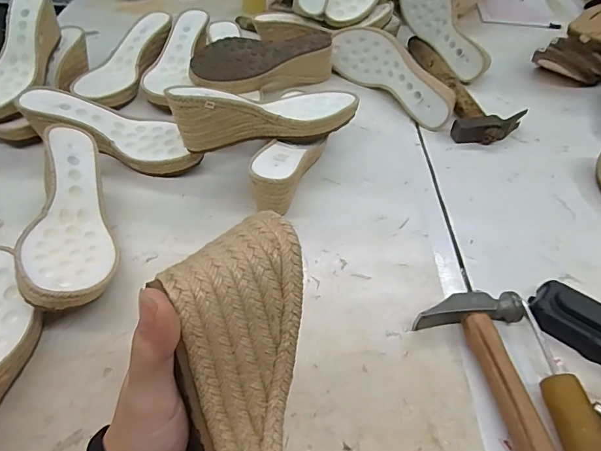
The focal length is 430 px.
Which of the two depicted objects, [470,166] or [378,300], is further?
[470,166]

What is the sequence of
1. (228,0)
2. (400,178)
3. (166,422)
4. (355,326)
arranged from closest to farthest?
(166,422), (355,326), (400,178), (228,0)

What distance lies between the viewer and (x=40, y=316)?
0.34 metres

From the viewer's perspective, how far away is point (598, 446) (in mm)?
309

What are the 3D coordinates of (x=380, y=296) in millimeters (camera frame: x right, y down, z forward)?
(74, 67, 410)

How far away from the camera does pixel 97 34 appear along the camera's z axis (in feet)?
2.53

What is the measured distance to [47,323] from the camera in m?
0.35

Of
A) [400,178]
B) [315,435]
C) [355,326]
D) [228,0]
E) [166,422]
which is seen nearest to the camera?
[166,422]

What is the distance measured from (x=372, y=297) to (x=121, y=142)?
1.121 feet

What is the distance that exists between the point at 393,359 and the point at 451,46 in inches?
21.98

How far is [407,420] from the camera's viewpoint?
0.33m

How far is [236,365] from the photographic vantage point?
19.3 cm

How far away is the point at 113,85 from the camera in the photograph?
58.9cm

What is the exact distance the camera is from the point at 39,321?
334 millimetres

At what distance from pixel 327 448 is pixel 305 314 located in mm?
108

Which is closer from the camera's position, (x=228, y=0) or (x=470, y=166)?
(x=470, y=166)

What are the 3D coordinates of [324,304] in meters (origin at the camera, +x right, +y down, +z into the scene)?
(0.021, 0.072, 0.393)

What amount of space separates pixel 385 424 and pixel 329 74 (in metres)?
0.52

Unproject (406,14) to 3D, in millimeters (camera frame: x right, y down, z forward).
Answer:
(183, -367, 765)

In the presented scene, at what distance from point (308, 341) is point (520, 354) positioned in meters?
0.18

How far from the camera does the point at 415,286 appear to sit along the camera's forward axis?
42.2 cm

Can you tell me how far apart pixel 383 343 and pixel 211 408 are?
0.21 meters

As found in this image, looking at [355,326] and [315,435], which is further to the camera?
[355,326]
